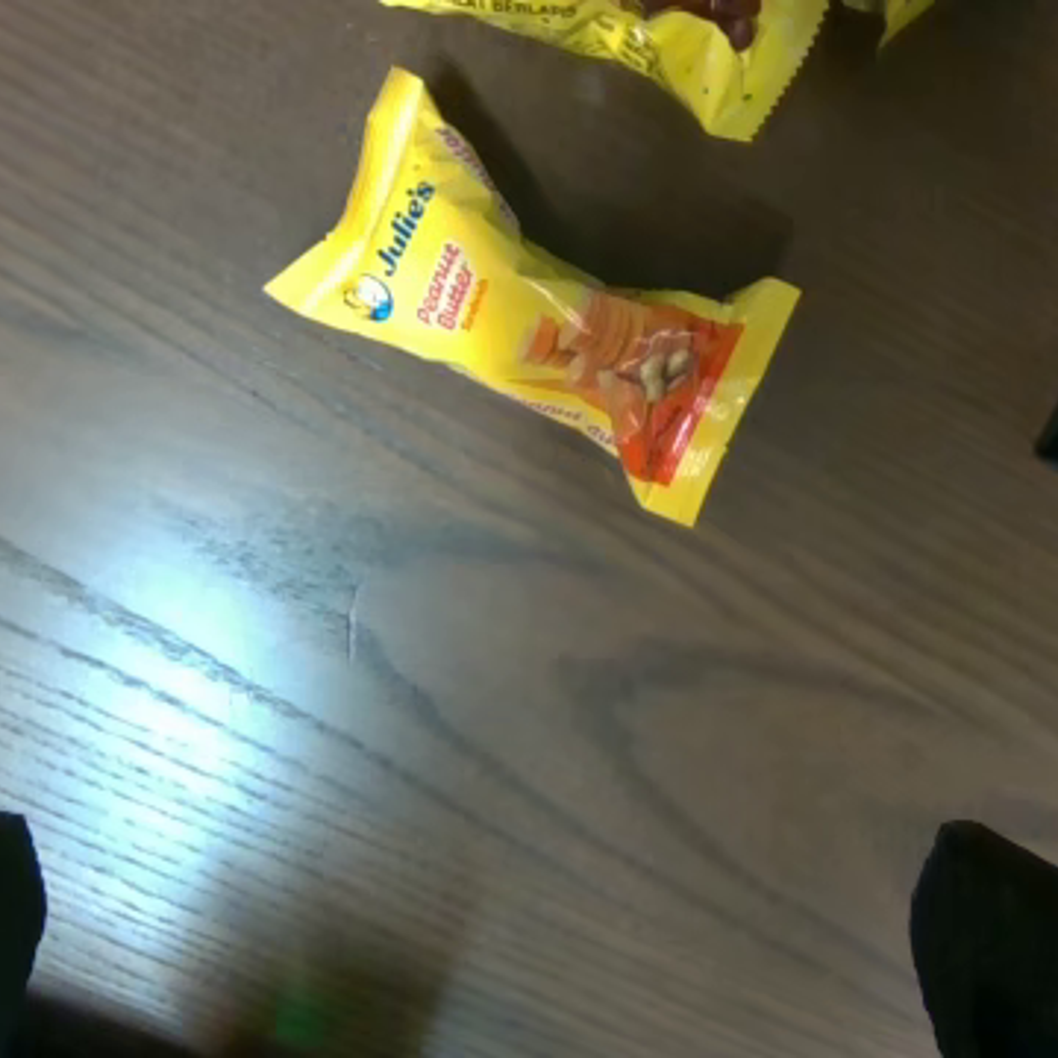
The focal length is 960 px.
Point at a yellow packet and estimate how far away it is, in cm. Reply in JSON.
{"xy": [636, 365], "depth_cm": 22.4}
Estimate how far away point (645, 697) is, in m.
0.28
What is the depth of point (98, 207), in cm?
24.9
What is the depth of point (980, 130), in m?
0.25
